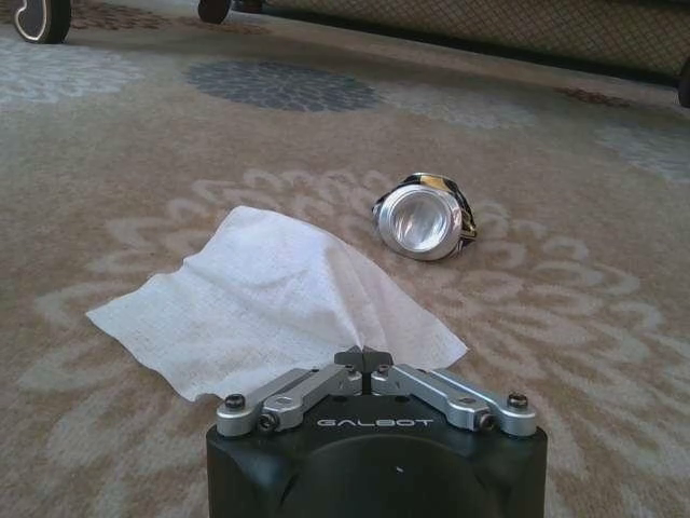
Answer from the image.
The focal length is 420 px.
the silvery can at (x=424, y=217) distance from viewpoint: 339 millimetres
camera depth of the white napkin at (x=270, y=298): 259 millimetres
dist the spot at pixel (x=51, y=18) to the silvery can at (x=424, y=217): 864 millimetres
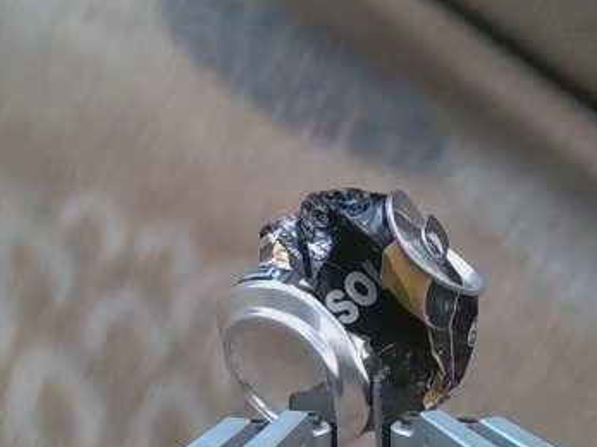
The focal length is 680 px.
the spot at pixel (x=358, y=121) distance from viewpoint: 699 millimetres
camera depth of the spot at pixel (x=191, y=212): 408 millimetres
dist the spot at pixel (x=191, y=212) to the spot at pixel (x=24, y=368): 165 millimetres
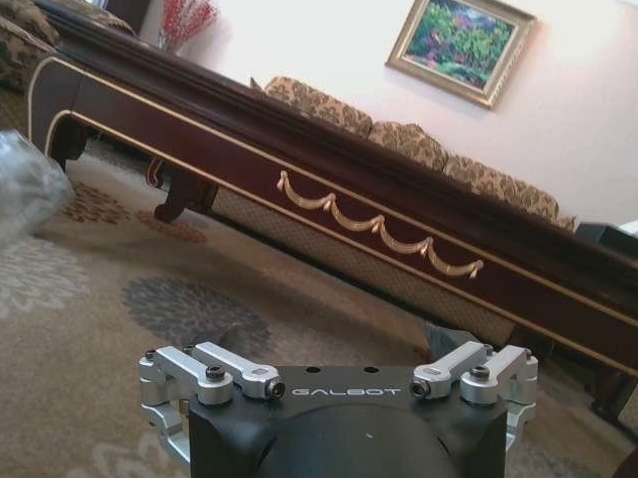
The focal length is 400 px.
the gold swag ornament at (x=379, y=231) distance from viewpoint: 814 millimetres
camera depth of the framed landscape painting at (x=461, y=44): 2685 millimetres
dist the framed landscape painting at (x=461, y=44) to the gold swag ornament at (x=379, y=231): 2436 millimetres
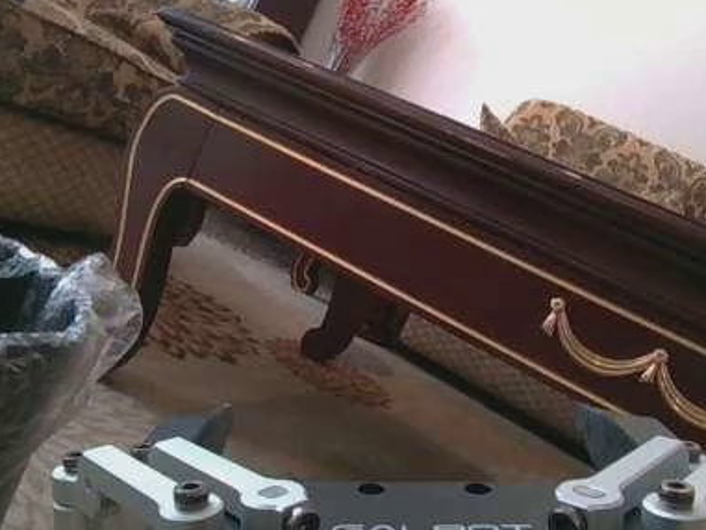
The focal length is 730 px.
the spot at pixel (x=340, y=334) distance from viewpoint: 1629 millimetres
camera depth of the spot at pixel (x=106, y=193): 1565 millimetres
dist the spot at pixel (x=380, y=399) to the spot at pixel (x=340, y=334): 176 millimetres
